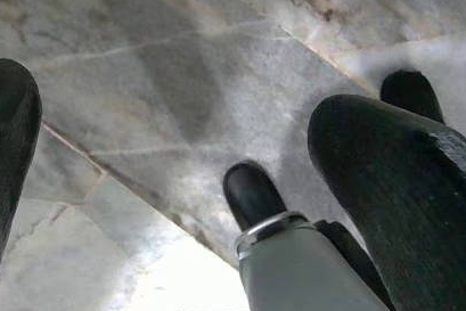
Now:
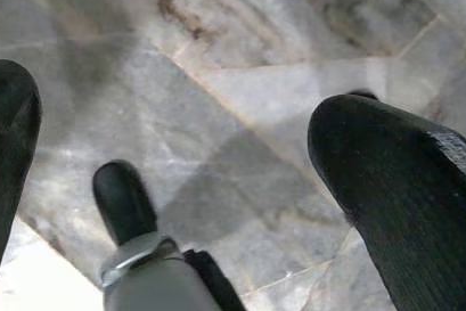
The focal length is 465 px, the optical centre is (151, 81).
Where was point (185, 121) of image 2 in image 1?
hidden
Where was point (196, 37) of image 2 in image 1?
[328, 18]
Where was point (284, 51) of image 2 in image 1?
[422, 25]
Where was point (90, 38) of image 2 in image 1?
[218, 30]
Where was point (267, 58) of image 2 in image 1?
[404, 34]
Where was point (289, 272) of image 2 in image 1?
hidden
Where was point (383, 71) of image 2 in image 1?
out of view
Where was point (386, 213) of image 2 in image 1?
on the gripper
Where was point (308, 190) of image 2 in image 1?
hidden
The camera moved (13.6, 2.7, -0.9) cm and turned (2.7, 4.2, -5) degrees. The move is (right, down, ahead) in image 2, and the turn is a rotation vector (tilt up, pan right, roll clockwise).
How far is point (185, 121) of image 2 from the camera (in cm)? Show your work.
Same point in image 1: hidden, so can't triangulate
Depth ≈ 65.7 cm
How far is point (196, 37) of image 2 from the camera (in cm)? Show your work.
Same point in image 1: (328, 18)
Lens distortion: small
With the camera's turn undone = (328, 18) rotated by (-2.7, -4.2, 5) degrees = (293, 55)
Disparity in x = 293 - 196 = 97 px
Pixels from centre = 293 - 151 = 142 px
Depth = (focal length * move right - pixels from centre * move ahead) / disparity = (465 * 13.6 - 142 * (-0.9)) / 97 = (6324 - (-127.8)) / 97 = 6451.8 / 97 = 66.5 cm
